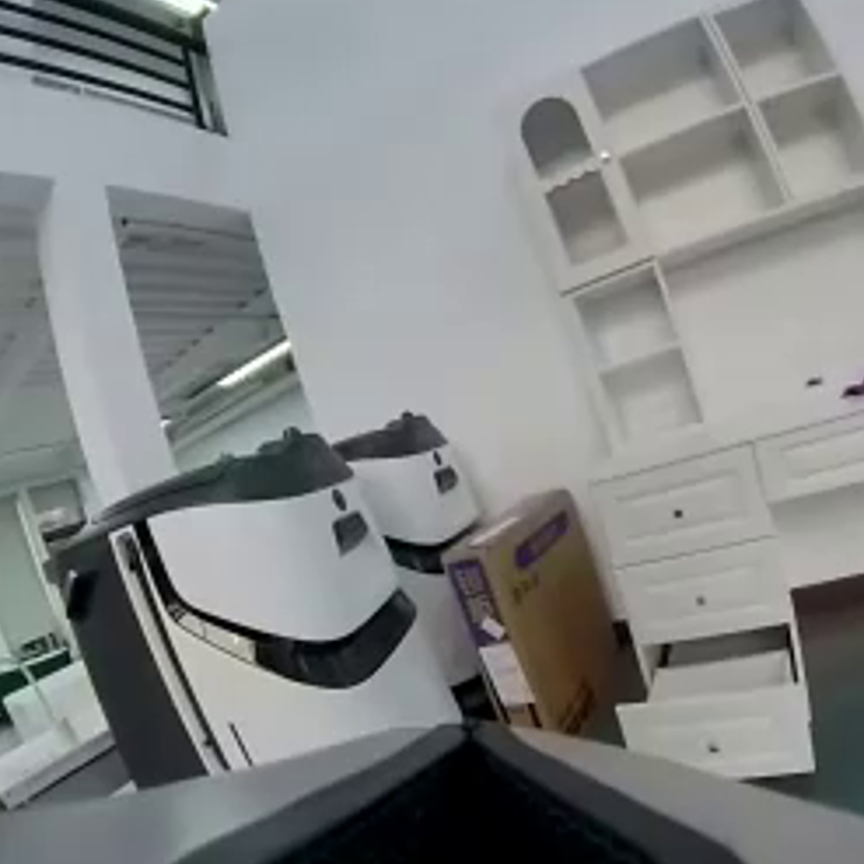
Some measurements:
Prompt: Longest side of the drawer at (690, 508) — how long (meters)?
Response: ~0.35 m.

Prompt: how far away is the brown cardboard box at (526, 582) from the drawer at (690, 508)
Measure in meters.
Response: ~0.48 m.

